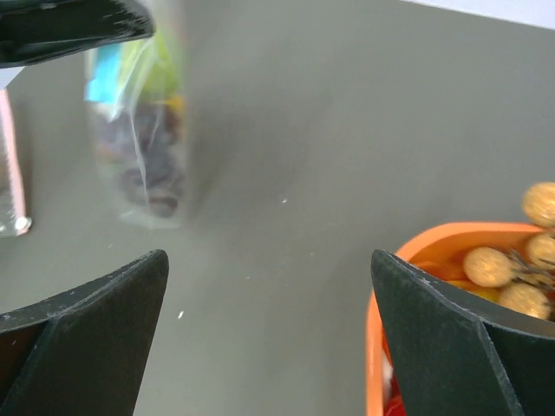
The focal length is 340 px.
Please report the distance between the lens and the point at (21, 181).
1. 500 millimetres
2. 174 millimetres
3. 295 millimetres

1

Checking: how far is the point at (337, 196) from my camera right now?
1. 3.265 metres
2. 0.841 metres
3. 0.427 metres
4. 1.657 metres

3

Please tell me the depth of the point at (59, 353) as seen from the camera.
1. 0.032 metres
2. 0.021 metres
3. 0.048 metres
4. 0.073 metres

4

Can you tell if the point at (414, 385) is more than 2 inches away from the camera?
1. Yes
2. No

1

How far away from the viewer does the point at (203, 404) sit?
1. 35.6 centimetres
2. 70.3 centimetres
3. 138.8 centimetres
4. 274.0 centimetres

1

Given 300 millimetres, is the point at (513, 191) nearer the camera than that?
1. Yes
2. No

2

